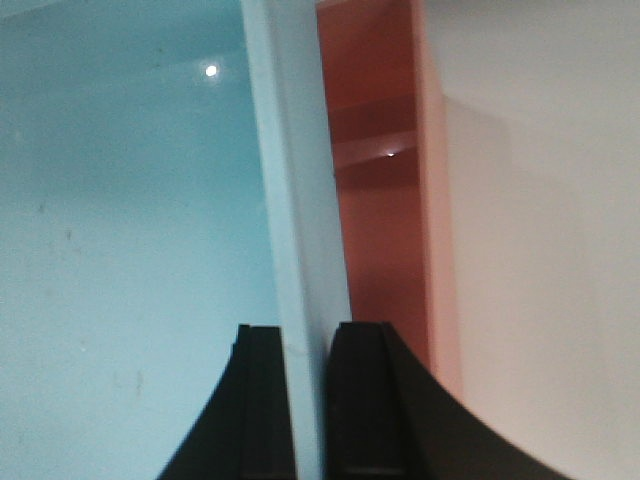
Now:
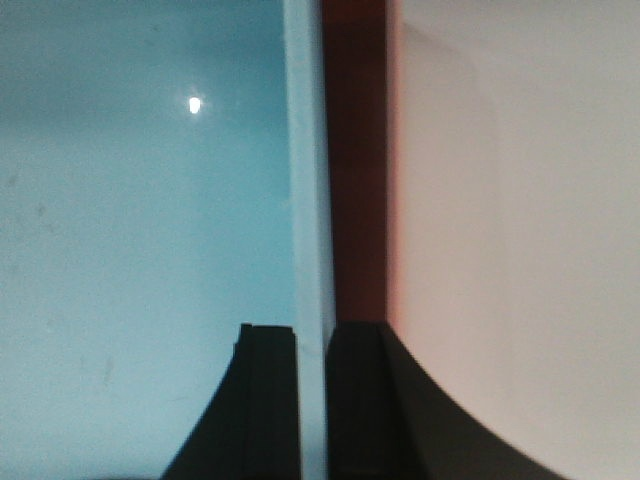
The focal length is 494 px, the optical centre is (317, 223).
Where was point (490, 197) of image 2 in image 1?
[520, 237]
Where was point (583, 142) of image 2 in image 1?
[595, 187]
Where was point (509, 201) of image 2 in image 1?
[536, 240]
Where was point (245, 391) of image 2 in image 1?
on the gripper
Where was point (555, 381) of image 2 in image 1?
[590, 393]
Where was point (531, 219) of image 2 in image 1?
[557, 254]
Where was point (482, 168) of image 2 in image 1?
[511, 213]
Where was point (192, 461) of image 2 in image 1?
on the gripper
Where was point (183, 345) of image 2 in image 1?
hidden
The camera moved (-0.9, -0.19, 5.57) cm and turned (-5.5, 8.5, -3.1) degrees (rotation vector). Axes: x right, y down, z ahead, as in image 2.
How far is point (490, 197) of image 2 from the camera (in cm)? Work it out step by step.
In image 1: (520, 237)
Lens distortion: small
With the camera's turn undone = (520, 237) rotated by (5.5, -8.5, 3.1) degrees = (439, 198)
Parallax in x = 439 - 490 = -51 px
Pixels from centre = 439 - 317 = 122 px
Depth = (focal length * move right - pixels from centre * move ahead) / parallax = (494 * (-0.9) - 122 * 5.57) / (-51) = (-444.6 - 679.54) / (-51) = -1124.14 / (-51) = 22.0 cm
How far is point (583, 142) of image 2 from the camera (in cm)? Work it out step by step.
In image 1: (595, 187)
Lens distortion: small
With the camera's turn undone = (595, 187) rotated by (5.5, -8.5, 3.1) degrees = (510, 155)
Parallax in x = 510 - 583 = -73 px
Pixels from centre = 510 - 317 = 193 px
Depth = (focal length * move right - pixels from centre * move ahead) / parallax = (494 * (-0.9) - 193 * 5.57) / (-73) = (-444.6 - 1075.01) / (-73) = -1519.61 / (-73) = 20.8 cm
